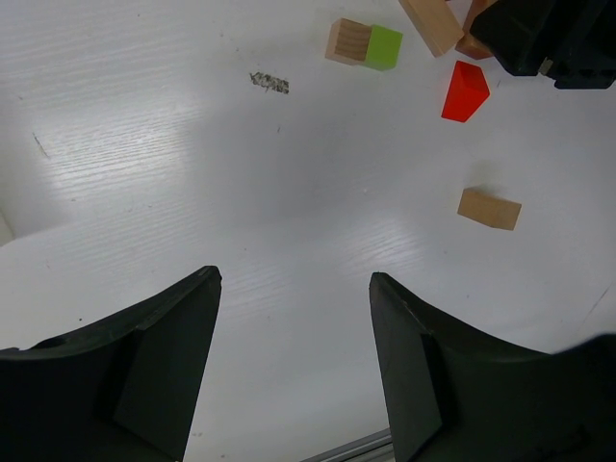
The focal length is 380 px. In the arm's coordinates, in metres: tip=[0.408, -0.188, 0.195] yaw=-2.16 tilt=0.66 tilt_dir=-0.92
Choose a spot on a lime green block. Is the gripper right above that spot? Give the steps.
Lime green block: pixel (386, 40)
Where the gripper would land: (250, 200)
Offset right in the picture: about 0.101 m
Offset up in the picture: about 0.122 m
Picture right, in the arm's axes = (cos(yaw), sin(yaw)) = (cos(-2.16), sin(-2.16)) = (-0.556, -0.831)
Picture up, in the arm's axes = (-sin(yaw), cos(yaw)) = (0.831, -0.556)
Move = offset right * picture right + offset up * picture up = 0.101 * (-0.556, -0.831) + 0.122 * (0.831, -0.556) = (0.045, -0.152) m
Goal = tip + move = (0.408, -0.188) + (0.045, -0.152) = (0.453, -0.340) m
Length of the move = sqrt(0.045^2 + (-0.152)^2) = 0.159 m
Lined up (within 0.02 m)? 0.159 >= 0.02, so no
